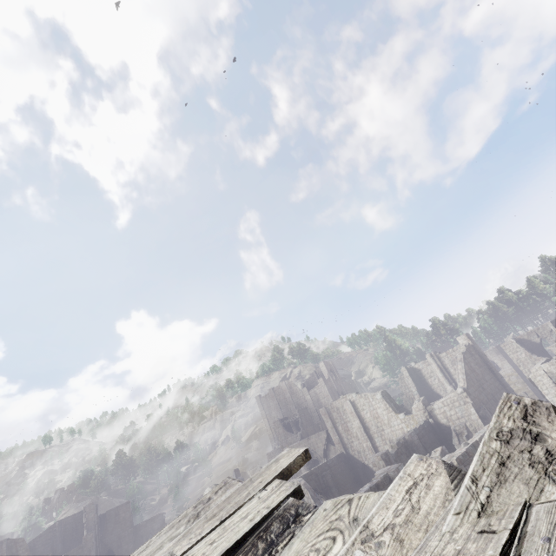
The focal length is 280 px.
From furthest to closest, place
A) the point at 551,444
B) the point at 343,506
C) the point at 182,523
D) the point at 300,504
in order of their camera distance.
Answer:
1. the point at 182,523
2. the point at 300,504
3. the point at 343,506
4. the point at 551,444

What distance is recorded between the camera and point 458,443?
23.2 m

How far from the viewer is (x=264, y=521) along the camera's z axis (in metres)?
2.92

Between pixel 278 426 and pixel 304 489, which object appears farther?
pixel 278 426

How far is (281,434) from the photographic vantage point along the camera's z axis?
5856 cm

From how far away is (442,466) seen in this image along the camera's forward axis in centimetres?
251

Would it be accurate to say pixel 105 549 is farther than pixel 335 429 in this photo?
Yes

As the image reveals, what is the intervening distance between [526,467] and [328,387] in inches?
2716

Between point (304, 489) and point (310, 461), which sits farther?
point (310, 461)

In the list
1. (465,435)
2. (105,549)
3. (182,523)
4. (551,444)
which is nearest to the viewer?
(551,444)

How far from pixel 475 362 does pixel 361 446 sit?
17688 millimetres

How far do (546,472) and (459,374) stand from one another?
34.8 m

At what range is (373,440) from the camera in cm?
3509

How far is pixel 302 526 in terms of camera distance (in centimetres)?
259

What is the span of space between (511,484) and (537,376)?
33.0 metres

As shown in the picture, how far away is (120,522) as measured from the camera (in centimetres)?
5438

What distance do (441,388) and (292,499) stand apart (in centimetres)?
4288

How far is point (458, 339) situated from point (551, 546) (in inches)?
1638

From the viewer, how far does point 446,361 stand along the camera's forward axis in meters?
37.2

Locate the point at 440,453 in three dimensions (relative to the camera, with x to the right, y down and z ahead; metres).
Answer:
(11.62, 12.55, 19.83)

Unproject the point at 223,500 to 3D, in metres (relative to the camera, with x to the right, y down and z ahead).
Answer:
(-0.73, 3.01, 3.75)

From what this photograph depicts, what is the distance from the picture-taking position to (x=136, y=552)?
3.53 meters

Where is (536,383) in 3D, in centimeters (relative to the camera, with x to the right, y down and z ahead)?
(2331, 952, 2508)
